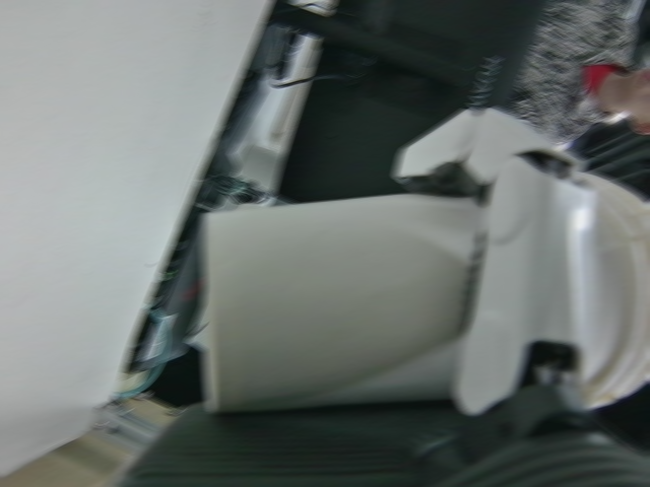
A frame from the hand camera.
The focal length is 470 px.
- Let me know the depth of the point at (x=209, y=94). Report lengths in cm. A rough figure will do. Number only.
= 52
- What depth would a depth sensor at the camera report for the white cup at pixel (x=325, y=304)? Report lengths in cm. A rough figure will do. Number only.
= 10
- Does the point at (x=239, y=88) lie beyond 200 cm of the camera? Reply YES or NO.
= NO
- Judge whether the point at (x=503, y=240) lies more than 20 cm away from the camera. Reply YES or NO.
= NO
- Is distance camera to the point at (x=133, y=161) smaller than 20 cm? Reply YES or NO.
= NO
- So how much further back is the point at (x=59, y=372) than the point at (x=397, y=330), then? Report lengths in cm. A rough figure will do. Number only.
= 34
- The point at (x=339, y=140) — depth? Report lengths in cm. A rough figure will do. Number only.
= 78
